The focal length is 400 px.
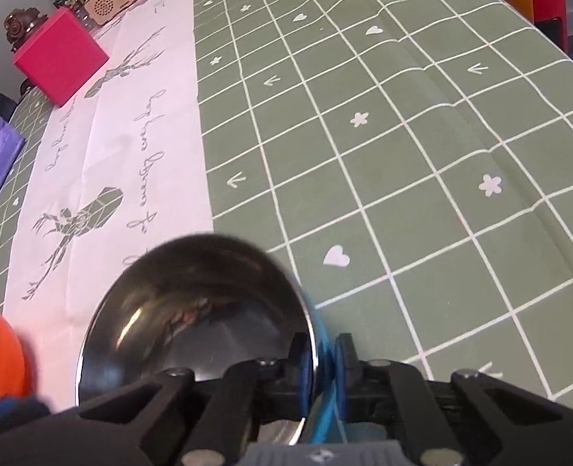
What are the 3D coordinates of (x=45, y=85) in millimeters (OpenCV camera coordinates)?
(-392, -236, 541)

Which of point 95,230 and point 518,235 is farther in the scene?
point 95,230

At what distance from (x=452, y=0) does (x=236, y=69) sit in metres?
0.219

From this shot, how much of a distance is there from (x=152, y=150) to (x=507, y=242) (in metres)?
0.313

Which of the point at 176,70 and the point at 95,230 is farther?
the point at 176,70

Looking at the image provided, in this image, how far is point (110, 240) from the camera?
0.331 metres

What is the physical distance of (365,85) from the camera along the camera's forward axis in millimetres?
293

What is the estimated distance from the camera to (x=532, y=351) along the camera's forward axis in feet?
0.531

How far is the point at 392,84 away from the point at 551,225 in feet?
0.515

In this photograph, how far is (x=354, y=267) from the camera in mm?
225

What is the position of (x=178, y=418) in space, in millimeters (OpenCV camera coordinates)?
(-23, 38, 76)

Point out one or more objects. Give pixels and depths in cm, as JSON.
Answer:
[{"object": "green checked tablecloth", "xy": [438, 152], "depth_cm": 23.7}]

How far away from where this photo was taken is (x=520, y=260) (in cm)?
18.5

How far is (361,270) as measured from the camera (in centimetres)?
22.2

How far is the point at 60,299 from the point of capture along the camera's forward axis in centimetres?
32.8

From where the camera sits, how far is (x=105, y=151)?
415mm

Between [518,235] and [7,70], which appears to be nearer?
[518,235]

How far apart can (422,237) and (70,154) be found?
1.452 ft
